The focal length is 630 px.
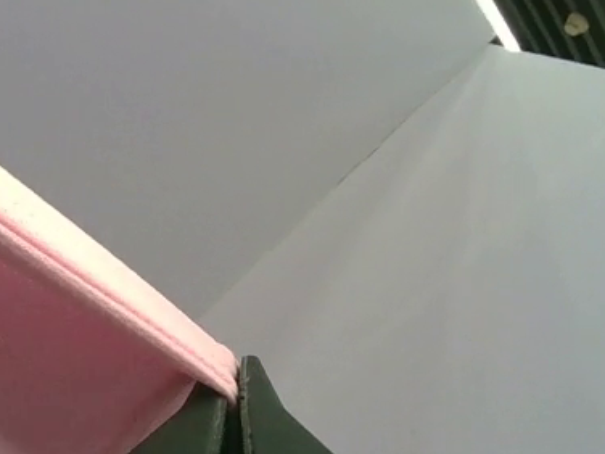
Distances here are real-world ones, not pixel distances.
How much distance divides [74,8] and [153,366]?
583 millimetres

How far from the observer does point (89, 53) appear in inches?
24.91

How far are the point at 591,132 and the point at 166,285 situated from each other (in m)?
0.47

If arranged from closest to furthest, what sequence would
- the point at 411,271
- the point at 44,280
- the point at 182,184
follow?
1. the point at 44,280
2. the point at 411,271
3. the point at 182,184

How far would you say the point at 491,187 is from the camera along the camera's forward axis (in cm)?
63.8

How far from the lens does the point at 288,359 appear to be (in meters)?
0.63

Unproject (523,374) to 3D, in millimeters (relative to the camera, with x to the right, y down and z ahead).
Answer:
(163, 109, 475)

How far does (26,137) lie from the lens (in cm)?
63.2

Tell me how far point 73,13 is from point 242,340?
379 millimetres

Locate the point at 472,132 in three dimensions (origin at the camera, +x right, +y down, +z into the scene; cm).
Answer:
(18.2, -10.0, 71.6)

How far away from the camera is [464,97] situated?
77.4 centimetres

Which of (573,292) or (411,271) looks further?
(411,271)

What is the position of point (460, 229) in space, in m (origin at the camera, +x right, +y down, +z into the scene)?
(0.150, 0.004, 0.622)

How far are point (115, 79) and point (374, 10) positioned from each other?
30.3 centimetres

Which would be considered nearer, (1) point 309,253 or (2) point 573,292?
(2) point 573,292

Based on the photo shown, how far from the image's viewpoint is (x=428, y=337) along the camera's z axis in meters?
0.55

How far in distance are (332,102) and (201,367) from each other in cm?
66.9

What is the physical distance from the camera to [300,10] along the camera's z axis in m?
0.71

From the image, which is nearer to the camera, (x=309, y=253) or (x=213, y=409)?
(x=213, y=409)

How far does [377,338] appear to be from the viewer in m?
0.58

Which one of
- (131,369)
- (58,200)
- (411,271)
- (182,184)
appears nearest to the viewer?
(131,369)

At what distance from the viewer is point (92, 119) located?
654mm

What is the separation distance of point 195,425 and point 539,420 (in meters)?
0.41
